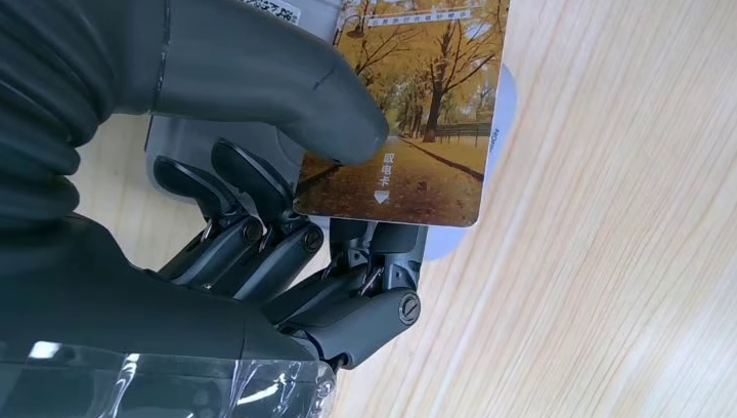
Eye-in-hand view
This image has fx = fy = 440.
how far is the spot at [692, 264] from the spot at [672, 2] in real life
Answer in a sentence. That's roughly 6 in.
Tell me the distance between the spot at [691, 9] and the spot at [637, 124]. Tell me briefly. Approximately 2 in.
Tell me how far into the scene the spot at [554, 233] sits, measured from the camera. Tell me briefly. Around 9 in.
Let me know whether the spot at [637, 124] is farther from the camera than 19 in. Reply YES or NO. NO
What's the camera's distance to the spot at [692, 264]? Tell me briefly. 9 in, roughly.
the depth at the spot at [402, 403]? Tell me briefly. Estimated at 9 in.
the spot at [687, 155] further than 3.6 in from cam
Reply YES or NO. YES
